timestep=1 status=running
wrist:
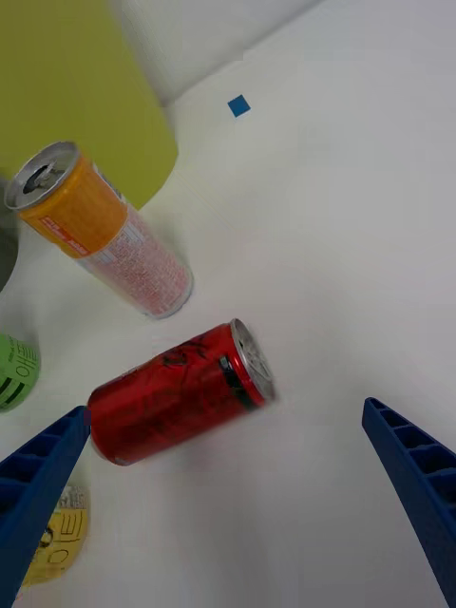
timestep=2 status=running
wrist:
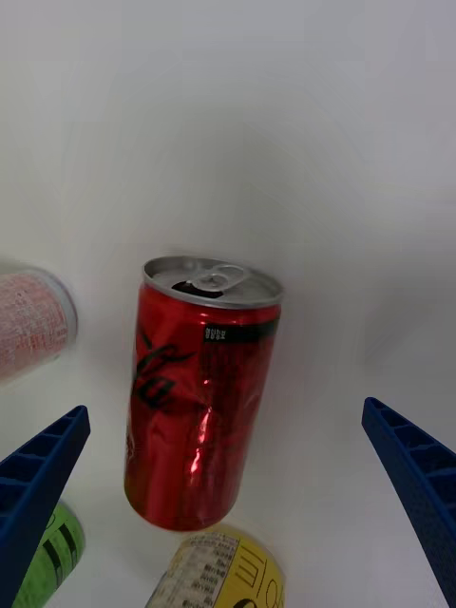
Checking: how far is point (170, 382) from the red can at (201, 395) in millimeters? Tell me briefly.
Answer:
Straight line: 12 mm.
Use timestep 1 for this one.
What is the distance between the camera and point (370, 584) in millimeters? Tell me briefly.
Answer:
167 mm, roughly.
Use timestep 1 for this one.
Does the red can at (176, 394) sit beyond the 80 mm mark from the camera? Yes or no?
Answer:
Yes
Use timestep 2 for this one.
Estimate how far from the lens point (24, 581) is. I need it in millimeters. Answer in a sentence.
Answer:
The depth is 219 mm.
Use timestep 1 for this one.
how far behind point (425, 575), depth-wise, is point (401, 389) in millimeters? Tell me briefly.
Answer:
Approximately 40 mm.
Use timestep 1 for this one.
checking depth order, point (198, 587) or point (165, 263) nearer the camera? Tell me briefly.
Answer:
Going with point (198, 587).
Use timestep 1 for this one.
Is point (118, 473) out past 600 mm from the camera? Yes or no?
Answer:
No
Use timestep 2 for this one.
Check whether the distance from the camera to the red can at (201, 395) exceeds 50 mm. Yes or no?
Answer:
Yes
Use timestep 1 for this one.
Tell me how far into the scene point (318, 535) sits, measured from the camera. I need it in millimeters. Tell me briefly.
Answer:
Roughly 184 mm.
